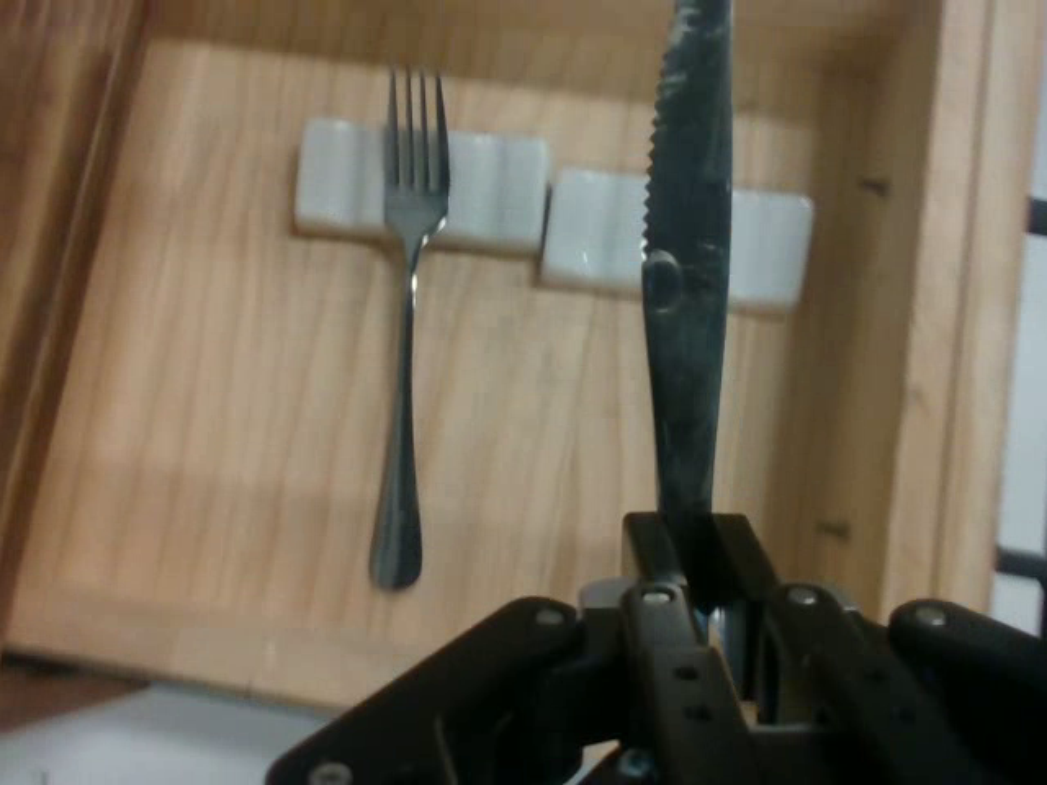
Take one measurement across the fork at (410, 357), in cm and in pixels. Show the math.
True span ≈ 22.9 cm
Edges: (402, 588), (420, 73)
Apparent span = √((420 − 402)² + (588 − 73)²) = 515 px
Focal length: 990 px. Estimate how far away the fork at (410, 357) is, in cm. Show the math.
Depth = focal length × true span / apparent span = 990 × 22.9 / 515 = 44.0 cm
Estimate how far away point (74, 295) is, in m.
0.337
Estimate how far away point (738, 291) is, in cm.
41.0
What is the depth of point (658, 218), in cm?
16.9
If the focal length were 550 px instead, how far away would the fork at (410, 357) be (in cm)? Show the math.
Depth = focal length × true span / apparent span = 550 × 22.9 / 515 = 24.5 cm
